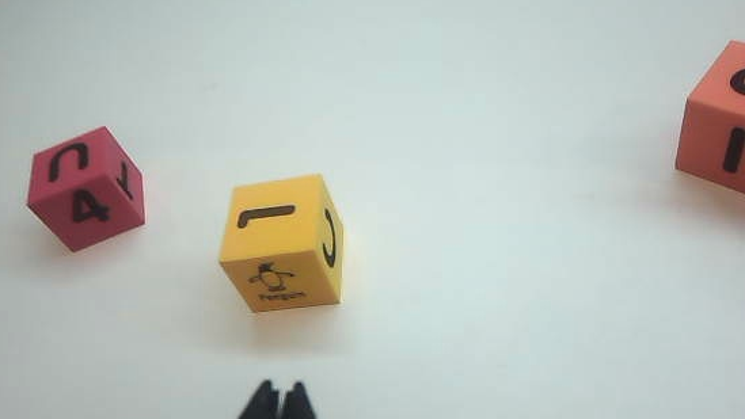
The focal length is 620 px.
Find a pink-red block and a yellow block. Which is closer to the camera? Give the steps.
Pink-red block: pixel (87, 187), depth ≈ 37.8 cm
Yellow block: pixel (282, 243), depth ≈ 30.2 cm
Comparison: 30.2 < 37.8
Closer to the camera: yellow block
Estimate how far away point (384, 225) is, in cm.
35.7
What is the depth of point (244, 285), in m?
0.32
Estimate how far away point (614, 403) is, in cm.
26.1
